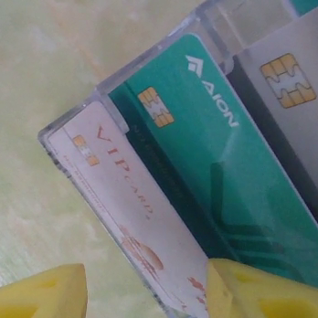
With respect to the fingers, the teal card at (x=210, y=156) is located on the right.
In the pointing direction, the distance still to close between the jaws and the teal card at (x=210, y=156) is 1cm.
